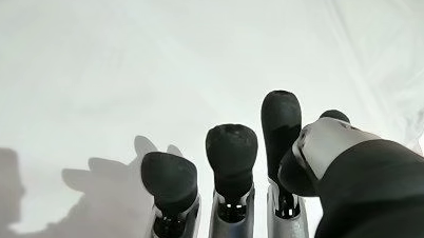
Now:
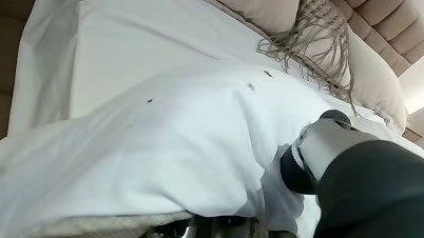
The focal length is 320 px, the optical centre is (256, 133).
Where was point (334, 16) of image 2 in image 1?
out of view
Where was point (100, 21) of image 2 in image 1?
out of view
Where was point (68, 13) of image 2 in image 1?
out of view
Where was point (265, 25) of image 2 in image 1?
out of view
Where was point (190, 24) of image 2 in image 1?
out of view
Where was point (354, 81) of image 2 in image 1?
out of view
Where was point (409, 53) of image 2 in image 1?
out of view
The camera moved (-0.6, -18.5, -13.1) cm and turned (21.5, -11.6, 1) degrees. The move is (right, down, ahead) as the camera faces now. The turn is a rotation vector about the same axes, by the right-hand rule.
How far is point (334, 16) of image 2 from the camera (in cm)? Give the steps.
In image 1: out of view, so can't triangulate
Depth by eye ≈ 125.1 cm
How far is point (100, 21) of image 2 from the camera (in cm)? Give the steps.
In image 1: out of view, so can't triangulate
Depth by eye ≈ 57.6 cm
